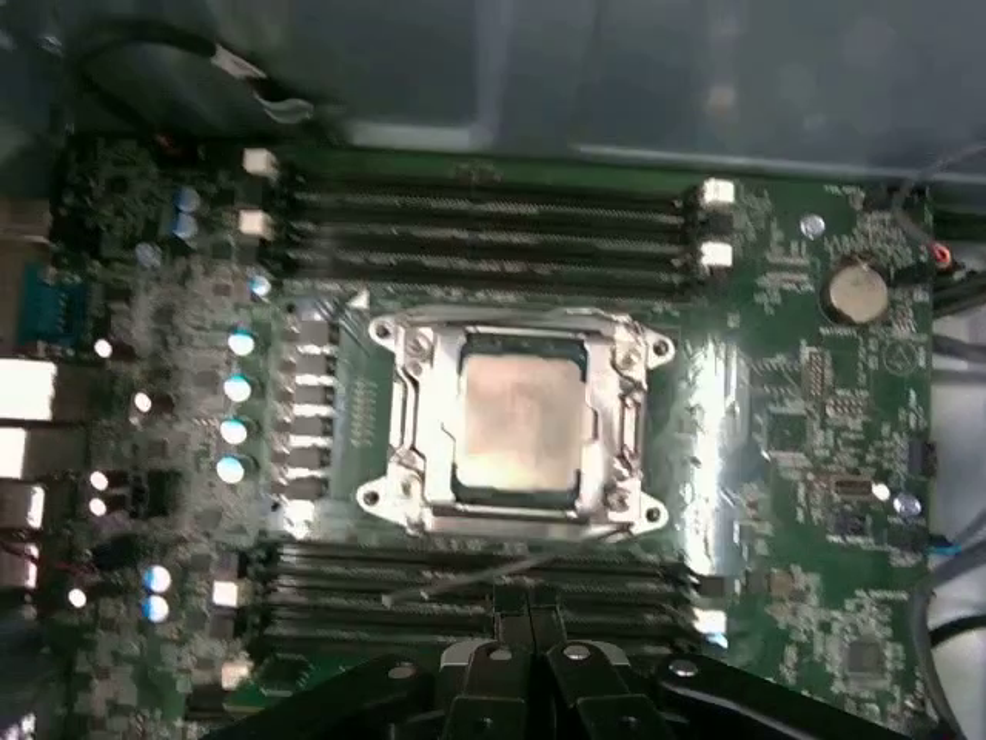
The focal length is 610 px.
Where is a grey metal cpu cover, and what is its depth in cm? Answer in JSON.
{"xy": [418, 403], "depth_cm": 20.1}
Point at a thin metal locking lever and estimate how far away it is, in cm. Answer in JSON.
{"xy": [495, 574], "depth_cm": 20.0}
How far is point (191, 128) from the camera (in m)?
0.203
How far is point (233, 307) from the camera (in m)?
0.206
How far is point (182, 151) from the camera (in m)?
0.206
